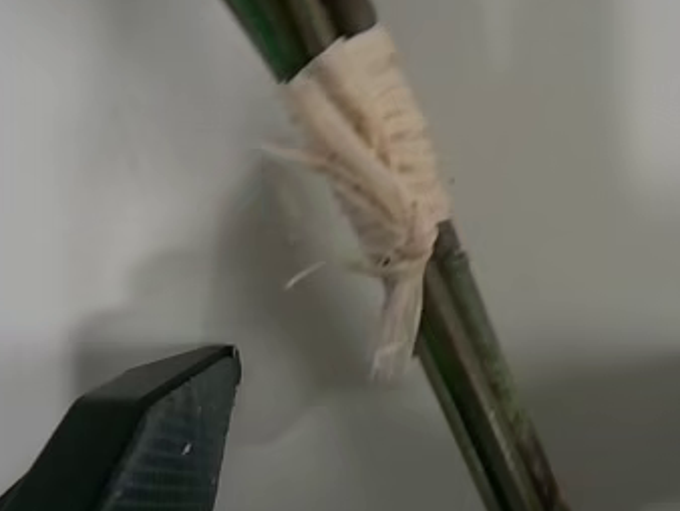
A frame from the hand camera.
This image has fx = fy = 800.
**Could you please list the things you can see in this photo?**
A bundle of green and brown stems tied with a pale fibrous wrapping, a black gripper finger, and a plain light grey surface.

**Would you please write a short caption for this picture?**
A gripper finger near a tied bundle of slender stems against a pale grey background.

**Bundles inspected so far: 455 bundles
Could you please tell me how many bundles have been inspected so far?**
455 bundles

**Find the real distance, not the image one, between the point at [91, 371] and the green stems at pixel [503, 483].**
about 0.057 m

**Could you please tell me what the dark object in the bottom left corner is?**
It is a black, tapered gripper finger with a ridged face.

